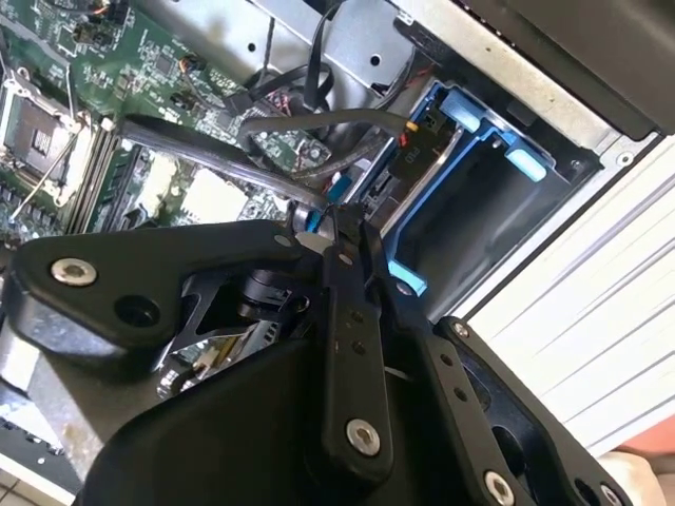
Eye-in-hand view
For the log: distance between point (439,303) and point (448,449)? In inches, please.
About 5.7 in.
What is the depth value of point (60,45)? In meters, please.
It's 0.319 m away.
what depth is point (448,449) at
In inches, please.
Estimated at 2.7 in.
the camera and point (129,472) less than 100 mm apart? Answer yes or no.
yes
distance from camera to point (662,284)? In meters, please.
It's roughly 0.324 m from the lens.
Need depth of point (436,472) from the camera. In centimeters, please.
The depth is 6.9 cm.
